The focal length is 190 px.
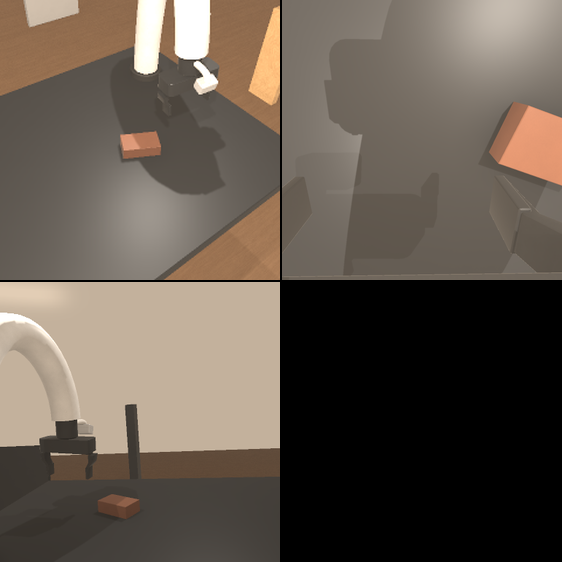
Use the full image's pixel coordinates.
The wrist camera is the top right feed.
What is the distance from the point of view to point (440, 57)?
0.166 metres

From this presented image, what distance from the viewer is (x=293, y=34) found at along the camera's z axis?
6.49 inches

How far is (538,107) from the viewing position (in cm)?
17.6

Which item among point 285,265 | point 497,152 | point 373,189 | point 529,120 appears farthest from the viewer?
point 285,265

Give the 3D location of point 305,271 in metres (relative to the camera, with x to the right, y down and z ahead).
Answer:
(-0.147, 0.167, 0.246)

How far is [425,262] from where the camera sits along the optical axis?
0.235 m

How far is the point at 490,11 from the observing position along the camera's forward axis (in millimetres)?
155

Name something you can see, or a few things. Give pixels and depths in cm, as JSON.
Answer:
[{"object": "block", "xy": [530, 143], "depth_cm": 15.7}]

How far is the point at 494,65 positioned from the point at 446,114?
5.8 cm

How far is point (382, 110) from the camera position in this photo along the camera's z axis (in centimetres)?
18.2

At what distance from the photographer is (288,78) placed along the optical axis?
0.576 ft

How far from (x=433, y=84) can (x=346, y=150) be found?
0.107 metres

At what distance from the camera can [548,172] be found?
6.45 inches

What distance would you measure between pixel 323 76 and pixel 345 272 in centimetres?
23.4

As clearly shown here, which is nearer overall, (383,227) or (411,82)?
(411,82)

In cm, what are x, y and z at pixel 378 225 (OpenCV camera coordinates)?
(-5.0, 9.7, 22.1)

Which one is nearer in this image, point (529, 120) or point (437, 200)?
point (529, 120)

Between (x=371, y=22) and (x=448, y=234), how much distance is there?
0.738 feet
